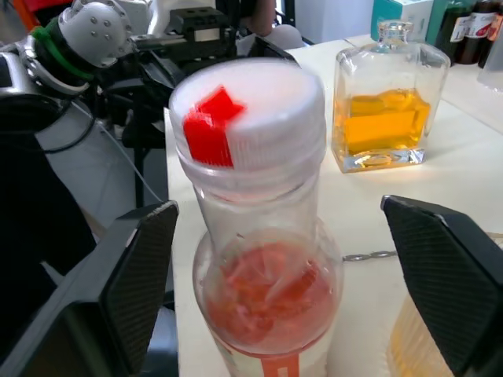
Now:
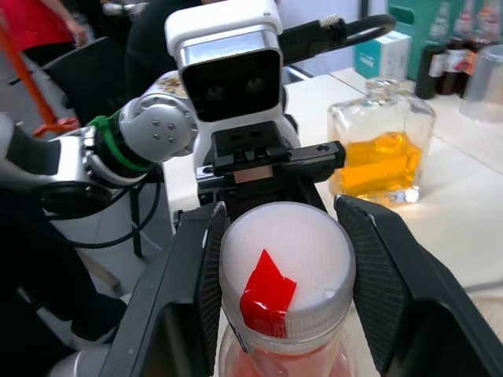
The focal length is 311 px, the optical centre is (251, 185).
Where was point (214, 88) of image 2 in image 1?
out of view
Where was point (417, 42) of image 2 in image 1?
[440, 5]
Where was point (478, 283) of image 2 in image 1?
hidden
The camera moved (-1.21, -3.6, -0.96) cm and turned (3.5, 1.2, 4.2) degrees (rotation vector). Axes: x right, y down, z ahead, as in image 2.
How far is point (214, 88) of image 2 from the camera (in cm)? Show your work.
Same point in image 1: out of view, so can't triangulate
Depth by eye ≈ 13.1 cm
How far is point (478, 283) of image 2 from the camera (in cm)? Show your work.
Same point in image 1: hidden, so can't triangulate
Depth by eye ≈ 26.2 cm
